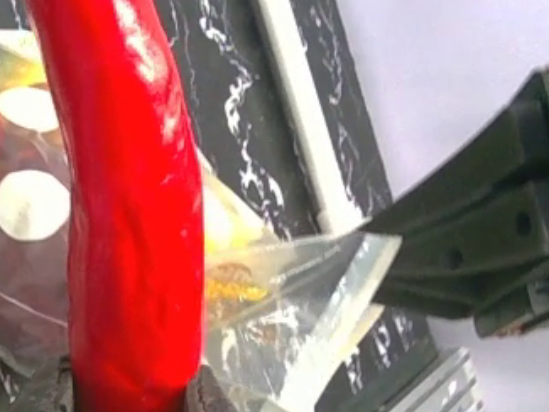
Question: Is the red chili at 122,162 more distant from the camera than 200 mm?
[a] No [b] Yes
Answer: [a] No

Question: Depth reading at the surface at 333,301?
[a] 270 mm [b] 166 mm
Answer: [a] 270 mm

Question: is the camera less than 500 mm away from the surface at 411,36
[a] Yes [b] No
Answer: [b] No

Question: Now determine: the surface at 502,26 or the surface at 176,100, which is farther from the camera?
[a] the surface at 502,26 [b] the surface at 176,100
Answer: [a] the surface at 502,26

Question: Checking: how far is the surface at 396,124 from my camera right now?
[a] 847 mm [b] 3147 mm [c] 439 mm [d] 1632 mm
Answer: [a] 847 mm

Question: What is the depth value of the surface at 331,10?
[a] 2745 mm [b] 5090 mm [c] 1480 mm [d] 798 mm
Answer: [d] 798 mm

